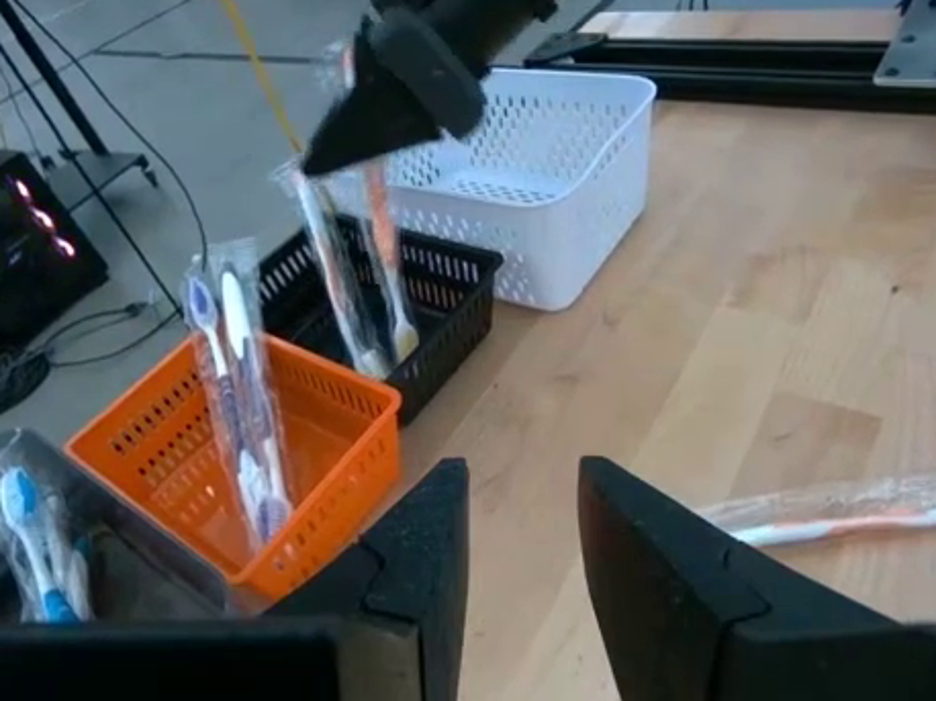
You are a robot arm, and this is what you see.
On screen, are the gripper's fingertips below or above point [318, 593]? In the picture, the gripper's fingertips are above point [318, 593].
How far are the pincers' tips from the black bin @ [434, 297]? It measures 31.6 centimeters.
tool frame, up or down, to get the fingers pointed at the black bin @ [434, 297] You'd move down.
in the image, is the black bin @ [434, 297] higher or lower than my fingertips In the image, the black bin @ [434, 297] appears higher than the fingertips.
